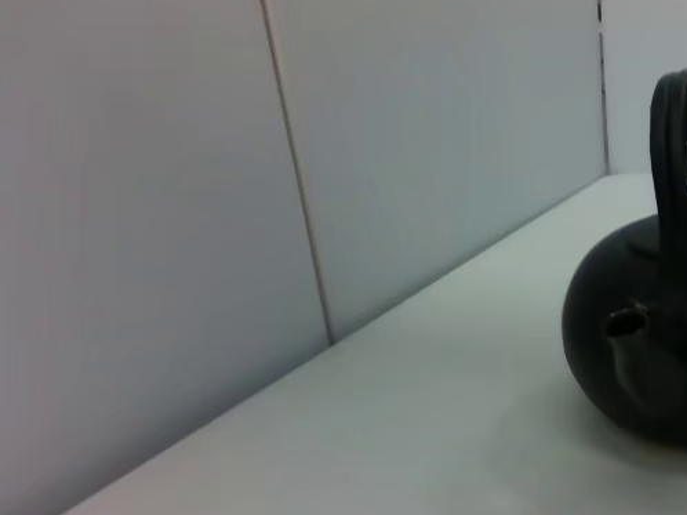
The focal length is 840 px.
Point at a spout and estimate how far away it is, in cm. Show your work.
Position in the image: (654, 376)
Opposite edges: (618, 382), (665, 347)
Span in pixels = √((665 - 618)² + (382 - 347)²) = 59 px
Actual span ≈ 2.2 cm
Depth = focal length × actual span / span in pixels = 840 × 2.2 / 59 = 31.3 cm
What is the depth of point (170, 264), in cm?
43.7
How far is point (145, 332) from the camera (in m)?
0.431
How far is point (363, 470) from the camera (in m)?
0.392
